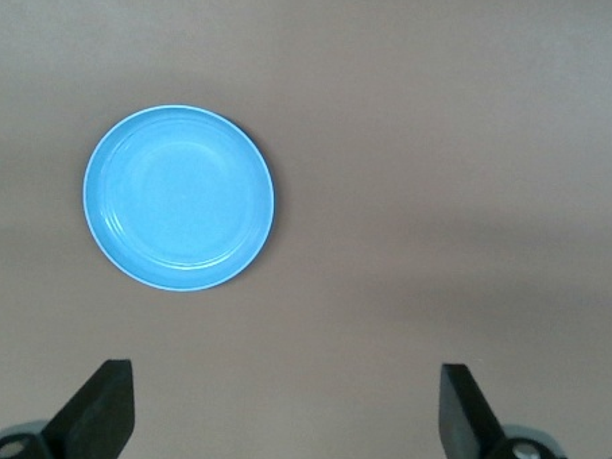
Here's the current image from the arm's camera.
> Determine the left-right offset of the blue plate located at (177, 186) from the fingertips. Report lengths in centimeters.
left: 14.5 cm
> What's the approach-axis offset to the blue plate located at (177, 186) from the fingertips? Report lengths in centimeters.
40.3 cm
